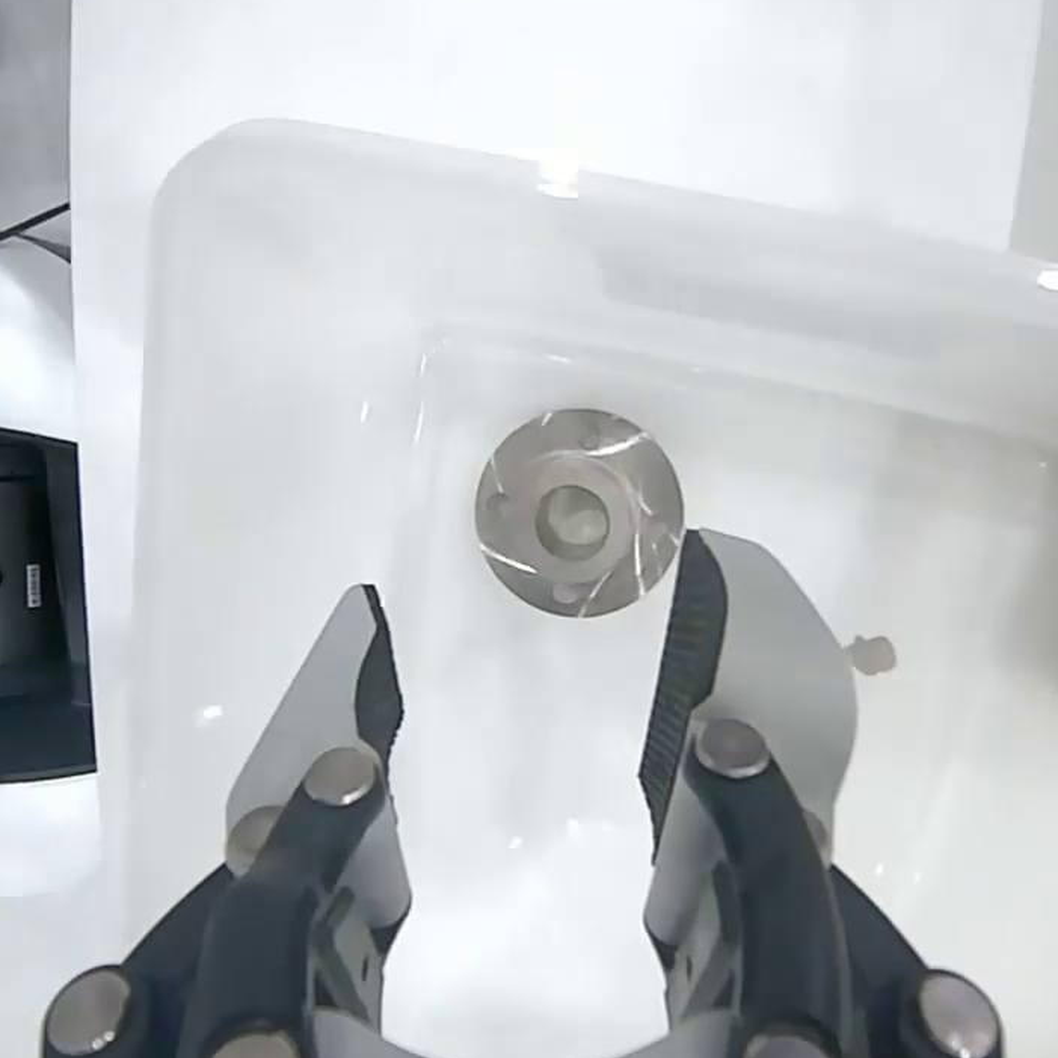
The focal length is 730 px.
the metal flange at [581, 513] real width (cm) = 6
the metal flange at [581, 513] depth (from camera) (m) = 0.19
